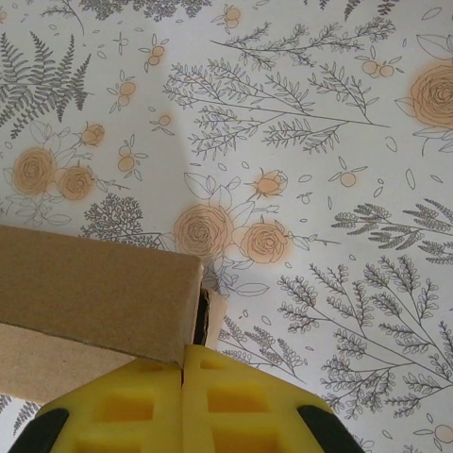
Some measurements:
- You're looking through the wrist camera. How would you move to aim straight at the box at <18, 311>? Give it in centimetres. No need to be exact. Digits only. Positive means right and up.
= -4, 2
